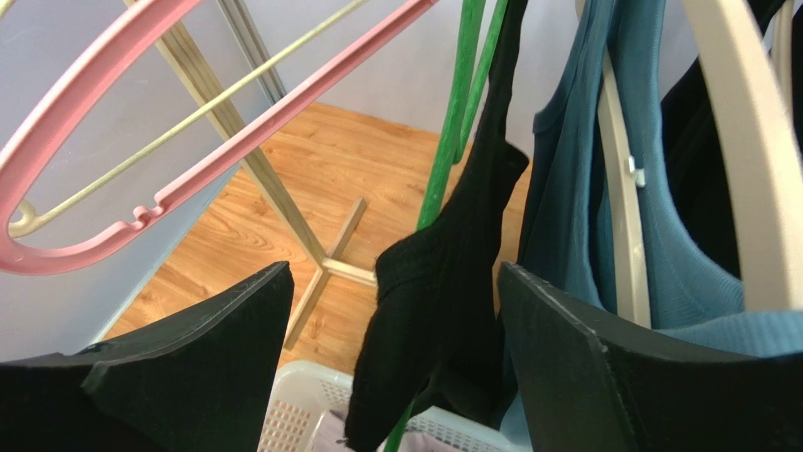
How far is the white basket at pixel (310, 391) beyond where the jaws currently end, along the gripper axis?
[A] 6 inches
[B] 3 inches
[B] 3 inches
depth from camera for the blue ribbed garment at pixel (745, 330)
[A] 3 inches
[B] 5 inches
[A] 3 inches
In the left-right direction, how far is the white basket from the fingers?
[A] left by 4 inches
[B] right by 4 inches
[A] left by 4 inches
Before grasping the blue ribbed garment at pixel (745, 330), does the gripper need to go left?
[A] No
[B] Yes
[A] No
